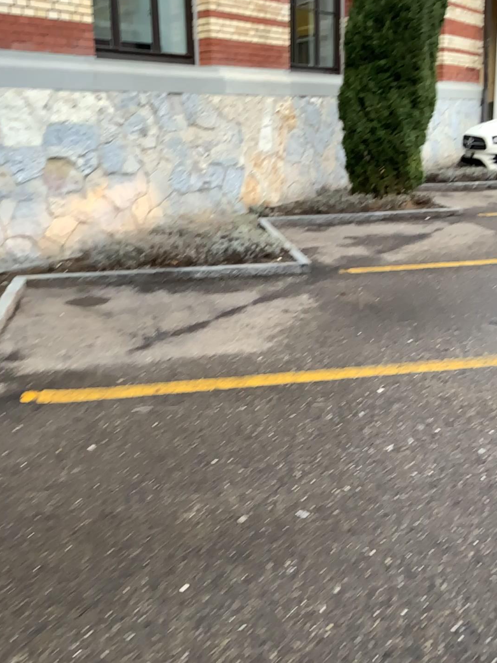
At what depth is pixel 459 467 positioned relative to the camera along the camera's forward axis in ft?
9.41

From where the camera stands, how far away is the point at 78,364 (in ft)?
13.4

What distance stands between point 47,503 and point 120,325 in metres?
2.10

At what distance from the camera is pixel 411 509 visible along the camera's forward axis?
8.55 feet

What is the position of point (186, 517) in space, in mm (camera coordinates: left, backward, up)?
(218, -2594, -646)

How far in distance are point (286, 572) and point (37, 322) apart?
293 cm

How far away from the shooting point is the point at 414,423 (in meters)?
3.25

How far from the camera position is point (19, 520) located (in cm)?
259

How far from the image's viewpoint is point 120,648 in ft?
6.49

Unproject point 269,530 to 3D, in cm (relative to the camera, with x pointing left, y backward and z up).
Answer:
(-7, -250, -67)

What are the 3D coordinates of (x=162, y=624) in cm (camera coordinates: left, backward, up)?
(24, -207, -81)

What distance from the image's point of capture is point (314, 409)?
3.47 meters

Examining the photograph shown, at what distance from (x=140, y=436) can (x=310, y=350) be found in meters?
1.34

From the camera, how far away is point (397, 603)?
213 cm

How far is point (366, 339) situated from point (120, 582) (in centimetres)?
248

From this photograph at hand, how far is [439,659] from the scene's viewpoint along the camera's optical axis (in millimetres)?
1924
